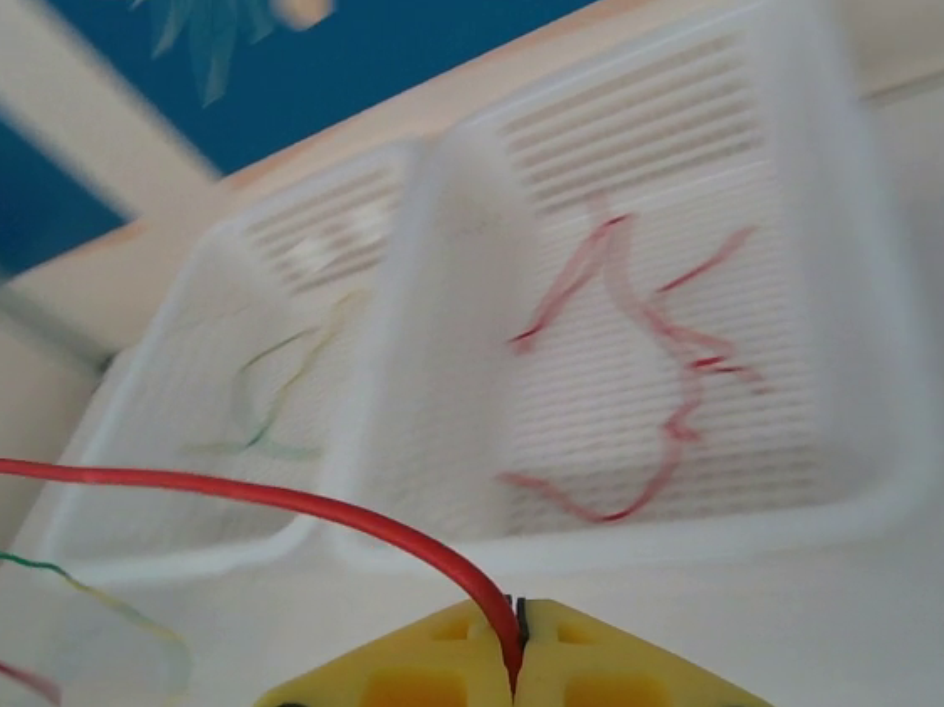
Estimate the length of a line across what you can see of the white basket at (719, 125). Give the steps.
Actual size ≈ 25.7 cm
Edge pixels: (378, 364), (899, 246)
Apparent size = √((899 − 378)² + (364 − 246)²) = 534 px
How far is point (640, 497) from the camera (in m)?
0.358
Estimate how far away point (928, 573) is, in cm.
28.0
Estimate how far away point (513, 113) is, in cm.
46.8
